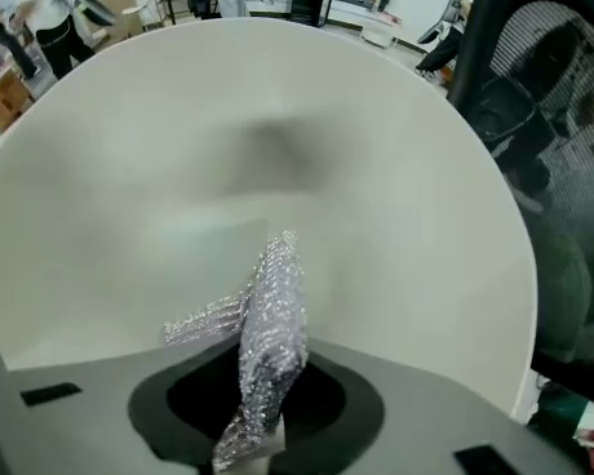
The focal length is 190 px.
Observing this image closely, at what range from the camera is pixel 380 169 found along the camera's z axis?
0.380ft

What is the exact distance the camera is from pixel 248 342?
80mm

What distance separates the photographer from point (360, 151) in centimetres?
11.8

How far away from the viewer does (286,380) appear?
7.2 cm

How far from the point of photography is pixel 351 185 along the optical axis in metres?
0.12

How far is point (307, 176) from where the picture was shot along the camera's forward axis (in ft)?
0.41

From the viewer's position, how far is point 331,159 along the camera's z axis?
12.3cm

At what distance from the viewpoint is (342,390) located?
0.06 m

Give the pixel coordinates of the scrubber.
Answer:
(271, 325)
